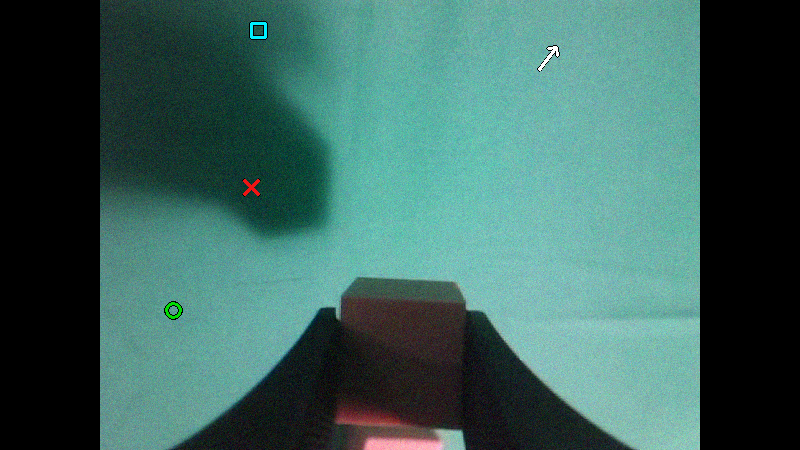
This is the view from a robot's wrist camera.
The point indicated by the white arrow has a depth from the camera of 21.9 centimetres.
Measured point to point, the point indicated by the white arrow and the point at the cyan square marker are 13.5 centimetres apart.
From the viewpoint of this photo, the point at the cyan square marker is 18.3 centimetres away.
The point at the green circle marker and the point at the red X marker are 5.5 centimetres apart.
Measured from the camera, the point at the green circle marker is 17.6 centimetres away.
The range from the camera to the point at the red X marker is 18.2 centimetres.
